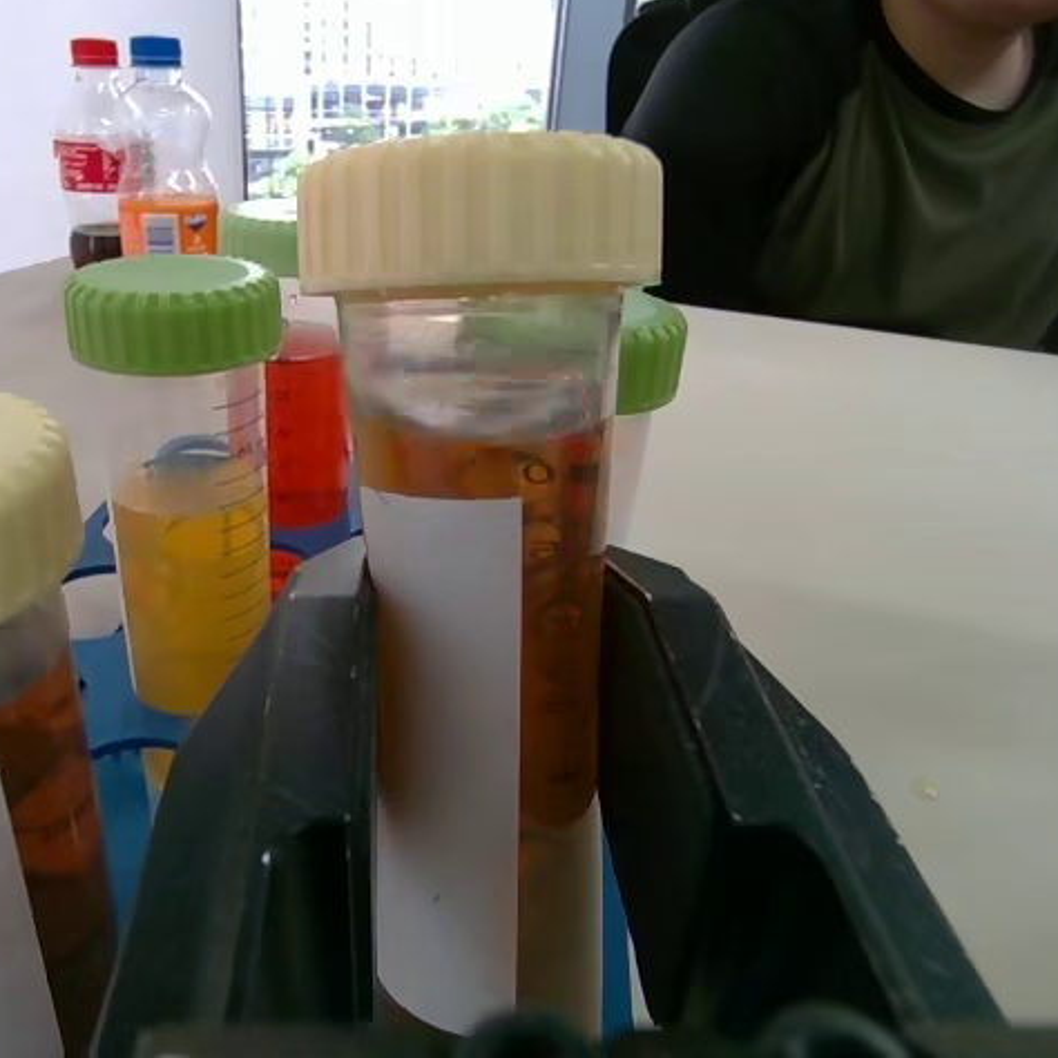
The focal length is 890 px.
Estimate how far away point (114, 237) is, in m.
0.596
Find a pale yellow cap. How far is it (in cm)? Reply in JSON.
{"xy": [489, 208], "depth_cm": 6.7}
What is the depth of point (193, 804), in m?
0.062
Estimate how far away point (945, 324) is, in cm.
80.1
